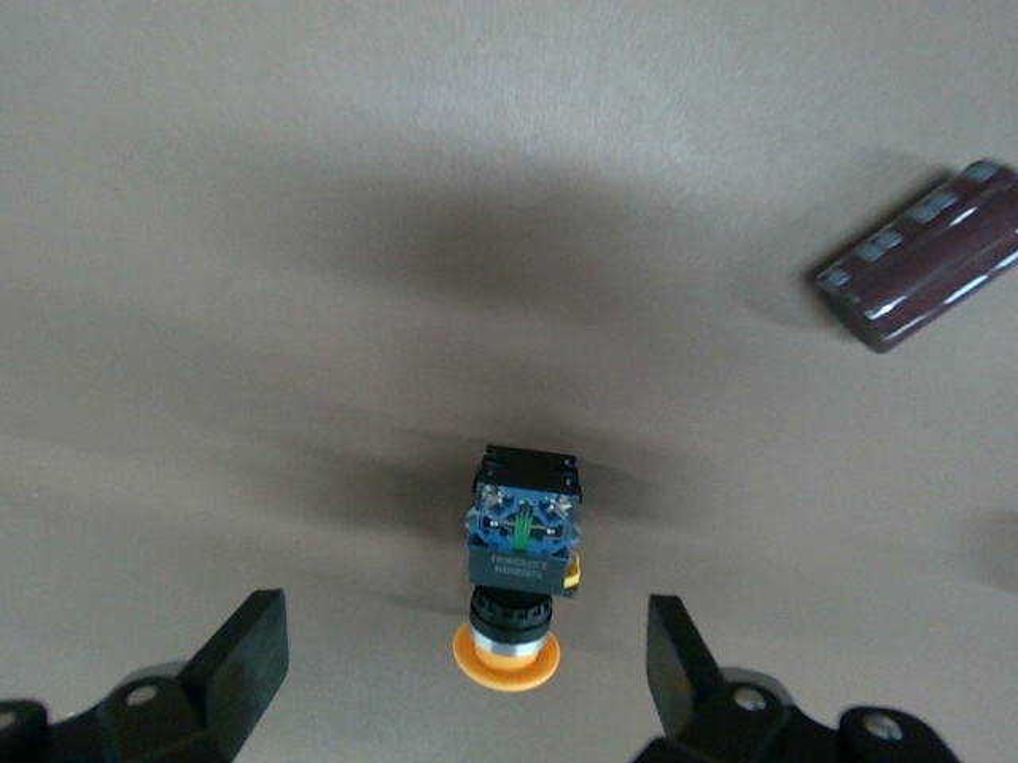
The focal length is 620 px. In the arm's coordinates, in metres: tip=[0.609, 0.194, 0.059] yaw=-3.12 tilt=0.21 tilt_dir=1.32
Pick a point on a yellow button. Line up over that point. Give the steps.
Yellow button: at (517, 566)
Going straight down, the gripper lands at: (485, 530)
Error right in the picture ≈ 0.011 m
Error up in the picture ≈ -0.012 m
Picture right, in the arm's axes = (cos(yaw), sin(yaw)) = (cos(-3.12), sin(-3.12)) = (-1.000, -0.022)
Picture up, in the arm's axes = (-sin(yaw), cos(yaw)) = (0.022, -1.000)
Move = error right × picture right + error up × picture up = 0.011 × (-1.000, -0.022) + (-0.012) × (0.022, -1.000) = (-0.011, 0.012) m
Target = tip + move = (0.609, 0.194) + (-0.011, 0.012) = (0.598, 0.206) m
Distance to move = √((-0.011)² + 0.012²) = 0.016 m
Lined up before the move (within 0.02 m)? 0.016 < 0.02, so yes
